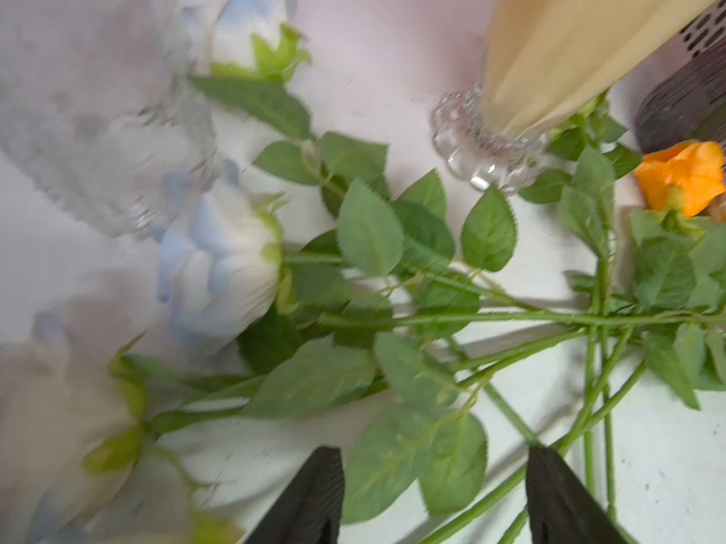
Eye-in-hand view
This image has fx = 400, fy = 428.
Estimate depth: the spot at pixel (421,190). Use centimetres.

Roughly 23 centimetres.

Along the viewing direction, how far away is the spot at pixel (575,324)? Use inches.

The camera is 10 inches from the spot at pixel (575,324).

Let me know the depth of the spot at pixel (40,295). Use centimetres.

21 centimetres from the camera.

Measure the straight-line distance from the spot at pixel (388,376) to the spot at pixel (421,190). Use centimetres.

The distance is about 10 centimetres.

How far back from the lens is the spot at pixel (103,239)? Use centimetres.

About 23 centimetres.

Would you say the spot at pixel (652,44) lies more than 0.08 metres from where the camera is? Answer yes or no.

yes

